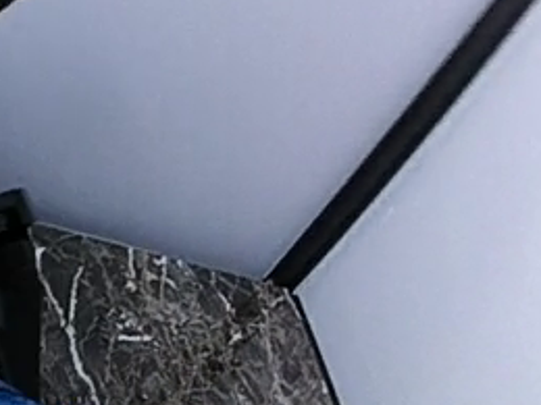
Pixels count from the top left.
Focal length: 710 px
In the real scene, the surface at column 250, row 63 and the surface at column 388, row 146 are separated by 21.5 centimetres, point to point.
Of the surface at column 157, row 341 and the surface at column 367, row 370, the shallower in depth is the surface at column 157, row 341.
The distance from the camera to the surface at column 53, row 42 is 63.2 centimetres.
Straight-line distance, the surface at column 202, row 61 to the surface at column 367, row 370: 38.8 centimetres.
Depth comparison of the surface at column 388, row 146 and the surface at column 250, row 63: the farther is the surface at column 388, row 146.
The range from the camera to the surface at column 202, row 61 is 70.4 centimetres.
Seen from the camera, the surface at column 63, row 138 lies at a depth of 70.6 centimetres.
